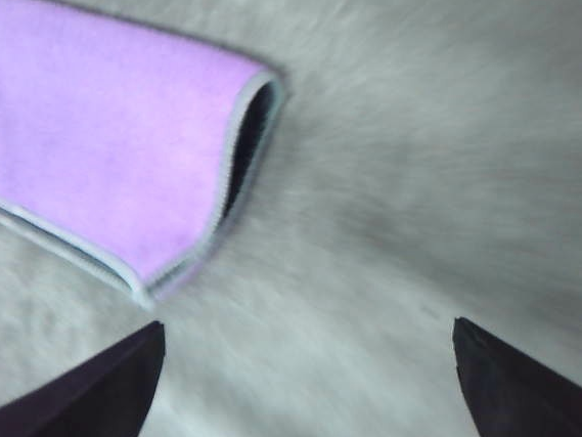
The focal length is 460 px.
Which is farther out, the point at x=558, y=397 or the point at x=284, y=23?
The point at x=284, y=23, by depth.

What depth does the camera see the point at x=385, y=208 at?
Roughly 0.191 metres from the viewpoint.

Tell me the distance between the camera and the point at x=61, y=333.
The point at x=61, y=333 sits about 0.255 metres away.

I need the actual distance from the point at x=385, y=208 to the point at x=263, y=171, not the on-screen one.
About 0.060 metres apart.

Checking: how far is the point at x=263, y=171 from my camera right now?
Looks like 0.215 metres.

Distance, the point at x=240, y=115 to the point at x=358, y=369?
My estimate is 0.117 metres.

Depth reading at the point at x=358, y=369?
It's roughly 0.191 metres from the lens.

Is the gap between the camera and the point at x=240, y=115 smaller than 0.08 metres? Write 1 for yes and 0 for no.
0

